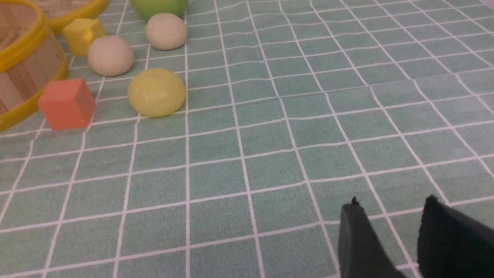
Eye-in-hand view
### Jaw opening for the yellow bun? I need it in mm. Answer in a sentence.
The estimated width of the yellow bun is 55mm.

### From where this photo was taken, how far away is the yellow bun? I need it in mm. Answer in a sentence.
The yellow bun appears at a camera distance of 334mm.

